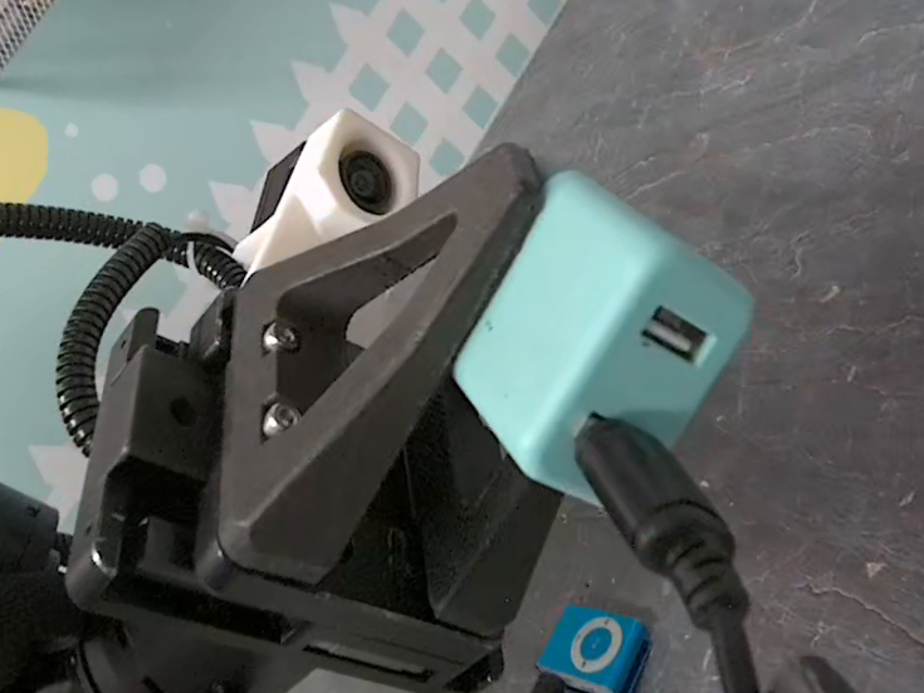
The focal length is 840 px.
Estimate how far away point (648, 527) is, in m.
0.110
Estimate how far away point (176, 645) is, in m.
0.185
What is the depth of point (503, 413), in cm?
13.3
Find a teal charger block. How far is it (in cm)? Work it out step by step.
Pixel: (615, 321)
Endpoints: (513, 457), (666, 232)
Span in the image = sqrt((666 - 513)^2 + (457 - 232)^2) = 272 px
Real span: about 3.9 cm
Depth = focal length * real span / span in the image = 840 * 3.9 / 272 = 12.0 cm
